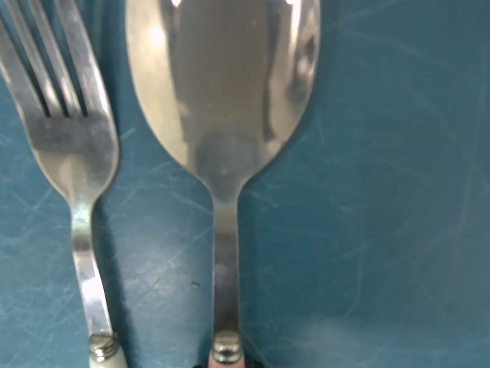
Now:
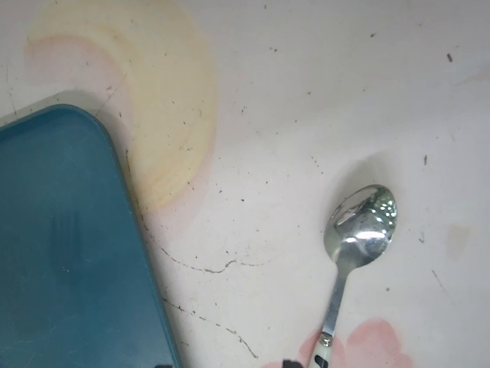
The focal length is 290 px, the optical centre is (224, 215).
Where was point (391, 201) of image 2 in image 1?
out of view
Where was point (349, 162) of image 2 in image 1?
out of view
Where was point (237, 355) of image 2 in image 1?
out of view
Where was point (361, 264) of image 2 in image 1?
out of view
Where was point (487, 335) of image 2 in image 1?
out of view
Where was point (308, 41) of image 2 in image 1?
out of view
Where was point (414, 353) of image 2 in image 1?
out of view
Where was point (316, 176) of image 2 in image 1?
out of view
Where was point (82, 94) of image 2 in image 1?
out of view
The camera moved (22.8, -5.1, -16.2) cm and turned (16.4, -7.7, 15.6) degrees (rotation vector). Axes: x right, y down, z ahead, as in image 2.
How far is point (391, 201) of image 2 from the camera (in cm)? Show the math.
In image 1: out of view, so can't triangulate
Depth by eye ≈ 15.8 cm
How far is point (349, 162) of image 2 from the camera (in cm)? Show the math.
In image 1: out of view, so can't triangulate
Depth by eye ≈ 17.6 cm
